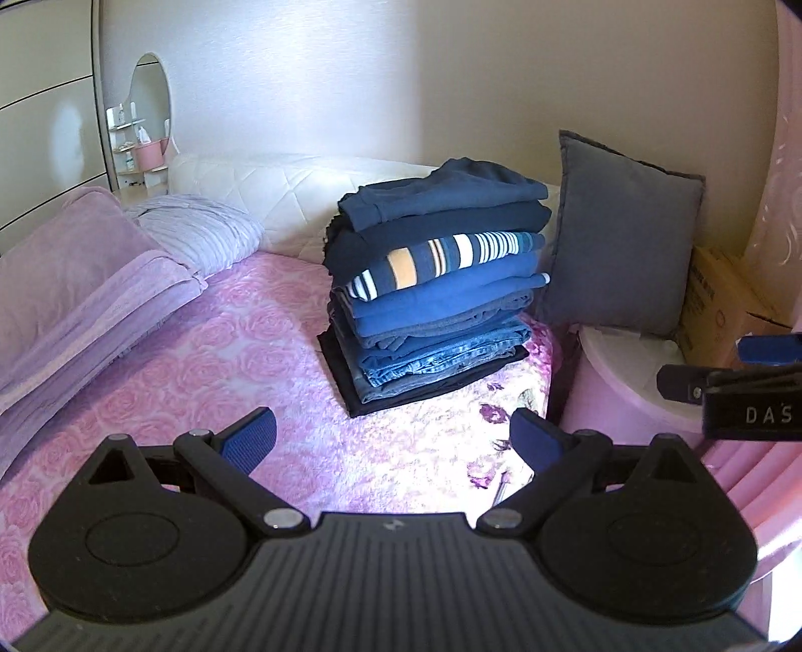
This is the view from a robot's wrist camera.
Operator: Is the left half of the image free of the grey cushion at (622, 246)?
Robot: yes
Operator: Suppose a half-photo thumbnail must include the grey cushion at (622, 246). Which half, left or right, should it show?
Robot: right
